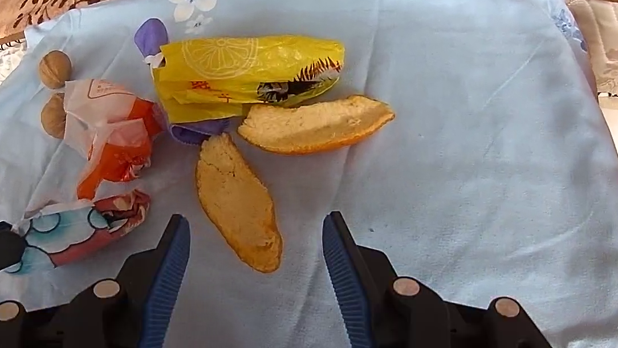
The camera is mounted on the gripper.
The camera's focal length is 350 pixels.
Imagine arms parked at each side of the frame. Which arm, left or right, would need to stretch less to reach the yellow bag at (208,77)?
left
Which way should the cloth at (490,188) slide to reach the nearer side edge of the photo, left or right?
right
